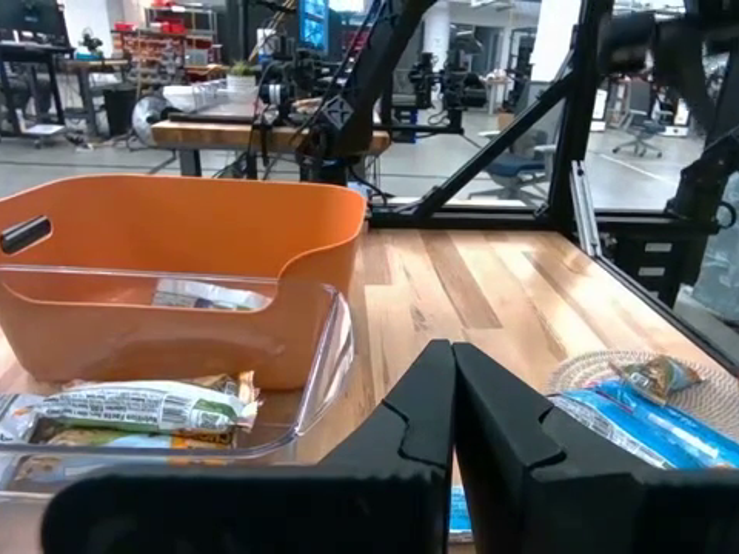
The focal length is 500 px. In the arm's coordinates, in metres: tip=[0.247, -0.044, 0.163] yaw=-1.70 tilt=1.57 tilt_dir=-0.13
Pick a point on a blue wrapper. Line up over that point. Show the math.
Blue wrapper: at (719, 453)
Spot straight below the gripper: below the image
Offset right in the image ≈ 0.180 m
Offset up in the image ≈ 0.147 m
Image right, in the arm's axes = (cos(yaw), sin(yaw)) = (cos(-1.70), sin(-1.70)) = (-0.129, -0.992)
Image up, in the arm's axes = (-sin(yaw), cos(yaw)) = (0.992, -0.129)
Move = offset right × image right + offset up × image up = 0.180 × (-0.129, -0.992) + 0.147 × (0.992, -0.129) = (0.123, -0.198) m
Goal = tip + move = (0.247, -0.044) + (0.123, -0.198) = (0.370, -0.242) m
Length of the move = √(0.123² + (-0.198)²) = 0.233 m
Lined up before the move (within 0.02 m)? 0.233 ≥ 0.02, so no
